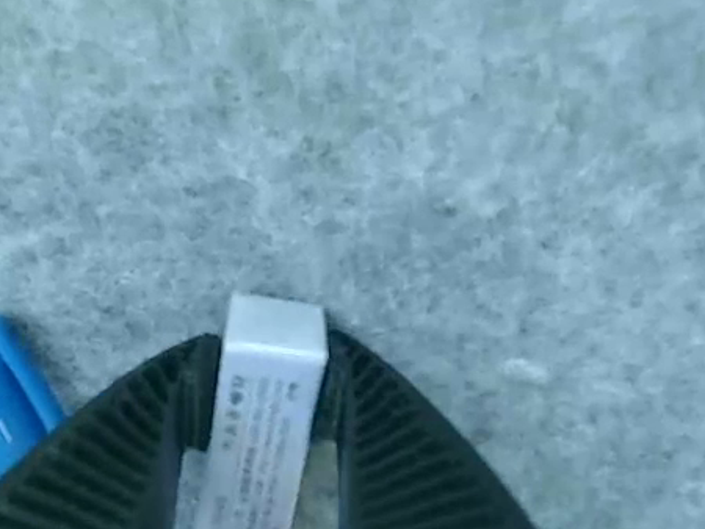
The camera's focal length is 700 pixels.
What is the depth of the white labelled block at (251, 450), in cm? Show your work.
Real size ≈ 1.5 cm
Edges: (209, 443), (305, 460)
Size in the image = √((305 - 209)² + (460 - 443)²) = 97 px
Depth = focal length · real size / size in the image = 700 · 1.5 / 97 = 10.8 cm
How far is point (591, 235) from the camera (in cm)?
10.9
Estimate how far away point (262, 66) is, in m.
0.10
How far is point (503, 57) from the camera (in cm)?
10.1
